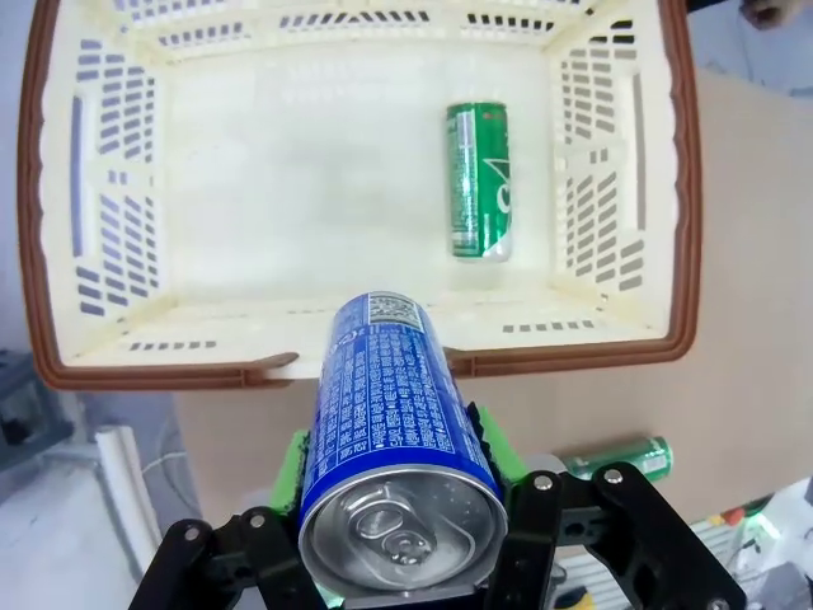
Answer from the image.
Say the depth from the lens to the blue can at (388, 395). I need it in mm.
124mm.

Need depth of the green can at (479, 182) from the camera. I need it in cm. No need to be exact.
35cm.

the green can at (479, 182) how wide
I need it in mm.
50mm.

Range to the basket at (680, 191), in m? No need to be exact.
0.22m.

